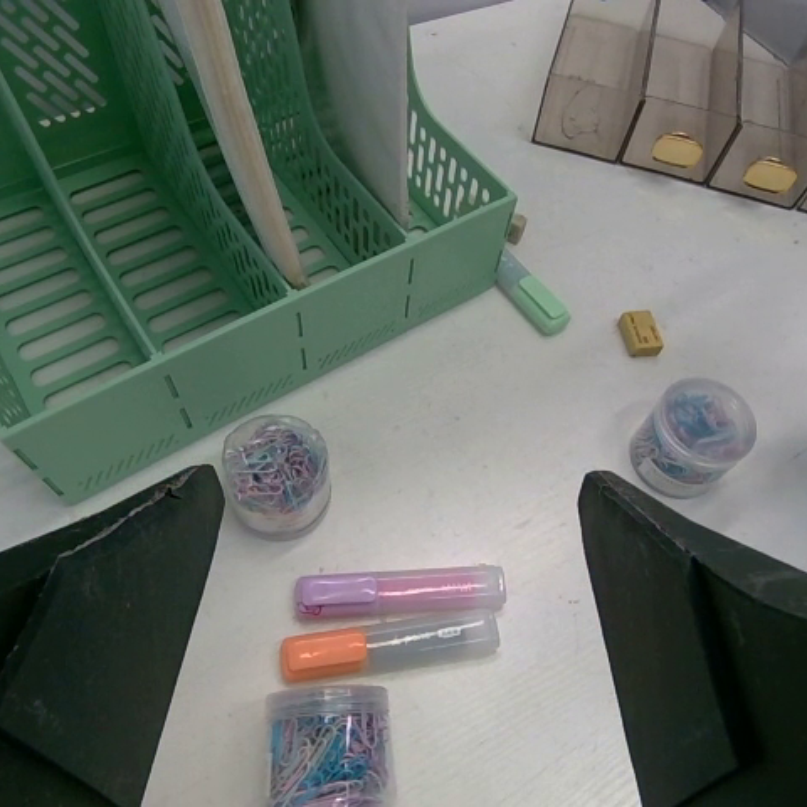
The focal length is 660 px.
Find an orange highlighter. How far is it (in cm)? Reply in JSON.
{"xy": [446, 638], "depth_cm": 35.6}
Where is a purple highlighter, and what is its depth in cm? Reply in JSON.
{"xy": [469, 587], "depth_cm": 37.0}
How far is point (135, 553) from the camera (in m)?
0.11
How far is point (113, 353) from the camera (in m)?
0.44
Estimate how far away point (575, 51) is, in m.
0.66
